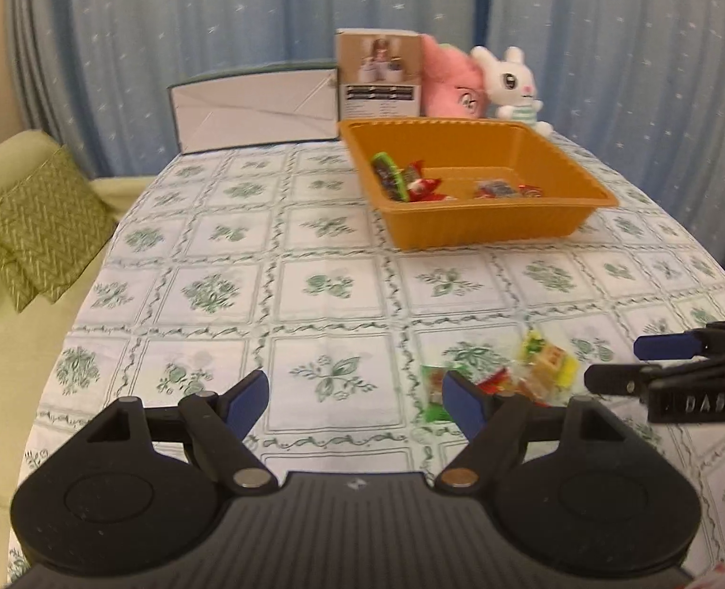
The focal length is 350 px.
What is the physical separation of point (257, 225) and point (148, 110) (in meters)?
0.899

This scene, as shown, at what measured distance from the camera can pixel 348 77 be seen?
1.588 ft

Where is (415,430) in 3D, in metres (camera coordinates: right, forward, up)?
(0.032, 0.197, -0.080)

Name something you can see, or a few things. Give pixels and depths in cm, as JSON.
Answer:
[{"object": "orange tray", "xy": [480, 223], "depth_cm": 30.0}, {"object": "yellow packet", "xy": [549, 359], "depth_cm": 21.9}, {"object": "green-patterned white cloth", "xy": [319, 285], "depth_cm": 28.6}, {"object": "white flat box", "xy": [257, 109], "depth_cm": 48.3}, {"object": "brown box", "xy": [380, 74], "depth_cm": 48.5}, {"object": "pink plush", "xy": [454, 86], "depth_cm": 51.7}]

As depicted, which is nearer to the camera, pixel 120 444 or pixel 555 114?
pixel 120 444

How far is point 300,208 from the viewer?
373 millimetres

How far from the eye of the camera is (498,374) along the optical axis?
20.7 cm

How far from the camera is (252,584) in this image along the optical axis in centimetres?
3.5

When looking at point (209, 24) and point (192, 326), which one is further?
point (209, 24)

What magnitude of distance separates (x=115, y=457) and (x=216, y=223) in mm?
333

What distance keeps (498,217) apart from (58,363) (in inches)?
15.88

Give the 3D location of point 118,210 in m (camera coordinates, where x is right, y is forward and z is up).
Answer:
(-0.787, 0.927, 0.272)

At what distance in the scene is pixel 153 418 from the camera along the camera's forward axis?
81mm

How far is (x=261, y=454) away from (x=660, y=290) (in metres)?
0.411

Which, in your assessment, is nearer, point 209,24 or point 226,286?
point 226,286

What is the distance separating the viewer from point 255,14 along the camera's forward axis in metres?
0.633

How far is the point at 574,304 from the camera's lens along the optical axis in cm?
27.2

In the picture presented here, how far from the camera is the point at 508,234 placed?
32.6cm
